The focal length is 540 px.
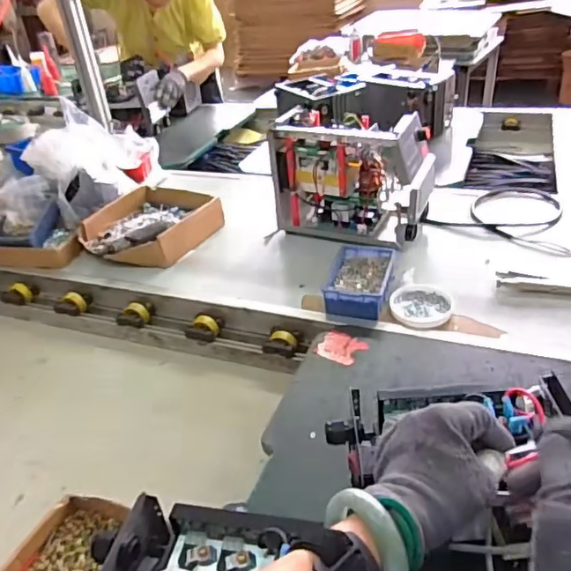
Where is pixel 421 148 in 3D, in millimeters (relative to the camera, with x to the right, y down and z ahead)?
(260, -263, 1010)

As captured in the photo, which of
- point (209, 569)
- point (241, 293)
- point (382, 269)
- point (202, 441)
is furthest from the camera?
point (241, 293)

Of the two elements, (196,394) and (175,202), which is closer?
(196,394)

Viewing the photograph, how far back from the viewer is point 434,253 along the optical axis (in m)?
1.058

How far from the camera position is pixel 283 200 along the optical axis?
1.099 m

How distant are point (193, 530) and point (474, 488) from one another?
0.723ft

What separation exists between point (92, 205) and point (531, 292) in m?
0.910

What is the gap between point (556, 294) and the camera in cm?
86.4

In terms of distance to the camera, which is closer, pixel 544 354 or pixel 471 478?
pixel 471 478

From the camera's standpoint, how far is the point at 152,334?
0.989 m

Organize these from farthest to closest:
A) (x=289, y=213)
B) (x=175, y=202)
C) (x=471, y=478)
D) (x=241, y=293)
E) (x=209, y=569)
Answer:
1. (x=175, y=202)
2. (x=289, y=213)
3. (x=241, y=293)
4. (x=209, y=569)
5. (x=471, y=478)

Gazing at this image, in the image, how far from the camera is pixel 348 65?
2.190 metres

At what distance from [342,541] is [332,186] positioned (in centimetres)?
81.2

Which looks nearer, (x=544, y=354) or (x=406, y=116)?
(x=544, y=354)

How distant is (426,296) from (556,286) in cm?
20.7

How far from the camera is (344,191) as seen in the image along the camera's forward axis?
1.031 m

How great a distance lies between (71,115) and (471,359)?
92.5 centimetres

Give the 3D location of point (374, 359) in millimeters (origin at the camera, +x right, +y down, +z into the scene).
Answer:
(129, 108, 786)

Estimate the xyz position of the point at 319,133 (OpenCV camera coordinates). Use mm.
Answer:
(64, -287, 997)

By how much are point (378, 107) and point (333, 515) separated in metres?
1.358

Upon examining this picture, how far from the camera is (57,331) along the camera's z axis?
3.461ft

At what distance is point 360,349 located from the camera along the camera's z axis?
80.9 centimetres

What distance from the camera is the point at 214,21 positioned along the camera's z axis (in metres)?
1.854
